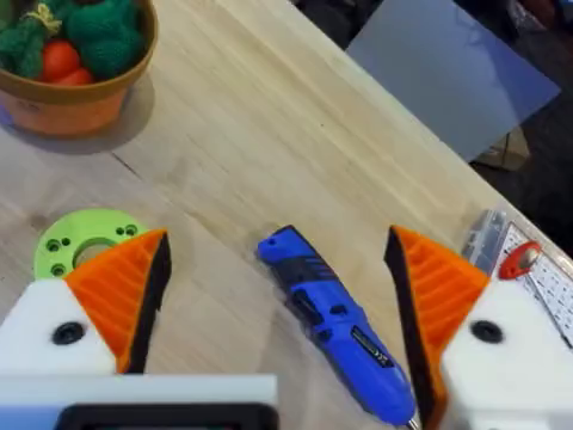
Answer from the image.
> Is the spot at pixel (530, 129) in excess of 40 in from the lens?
yes
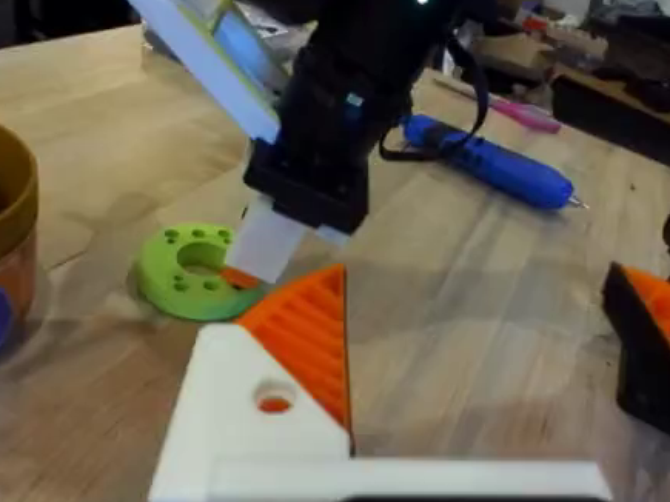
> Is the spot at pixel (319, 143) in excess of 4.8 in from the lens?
yes
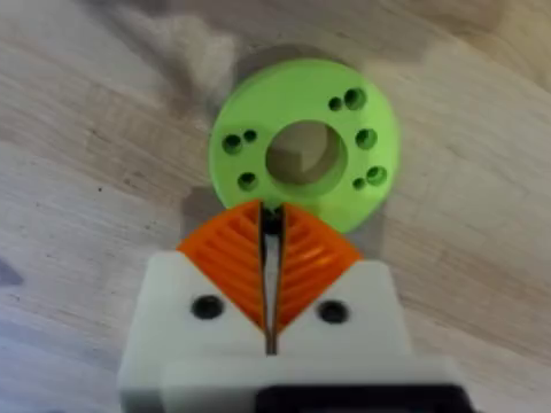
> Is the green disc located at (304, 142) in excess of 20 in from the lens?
no
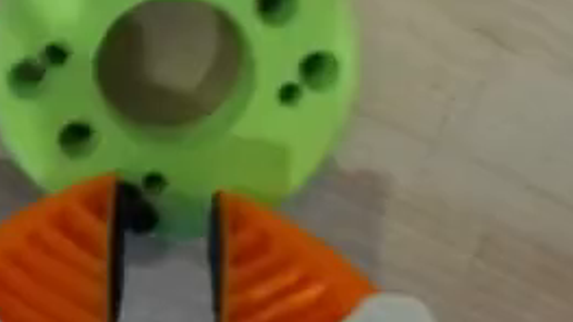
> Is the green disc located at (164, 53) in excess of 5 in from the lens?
yes
